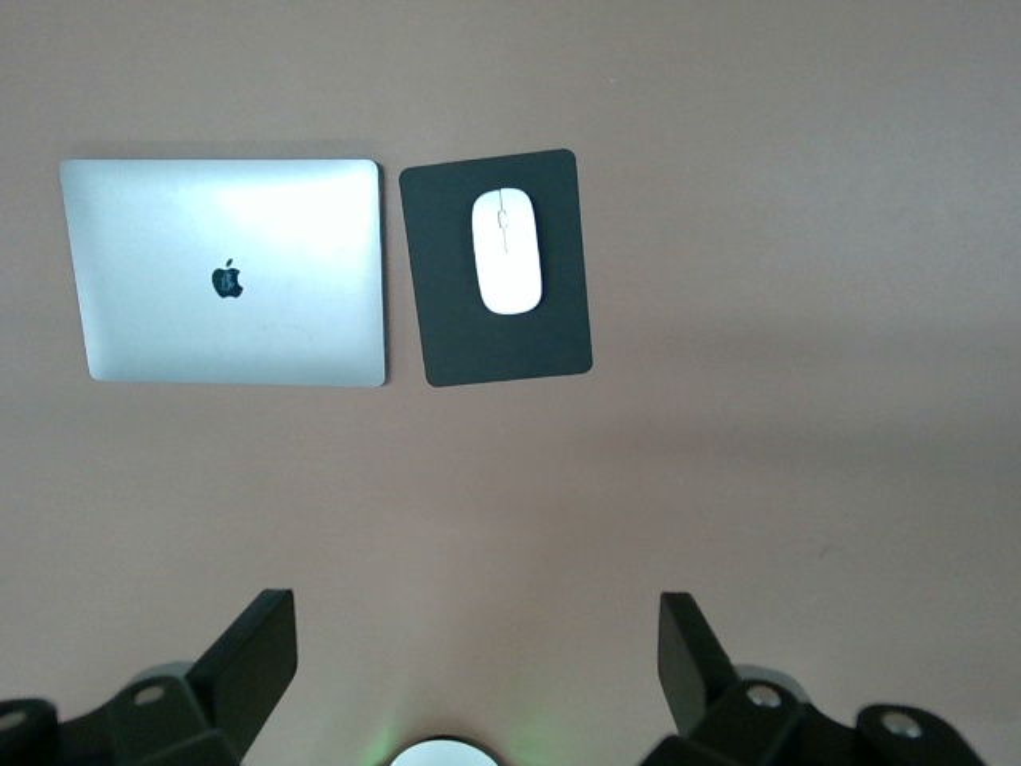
> Which of the laptop or the mouse would throw a shadow covering more area if both stood equally far from a single light?
a. the mouse
b. the laptop
b.
> If a claw at its widest opening fit the mouse with no room to spare, could it pick up the laptop?
a. yes
b. no
b.
> To pan the camera from the mouse toward the laptop, which way should it turn, right or left?
a. left
b. right
a.
> Listing them left to right as the camera sees them, which should I name first, the laptop or the mouse?
a. the mouse
b. the laptop
b.
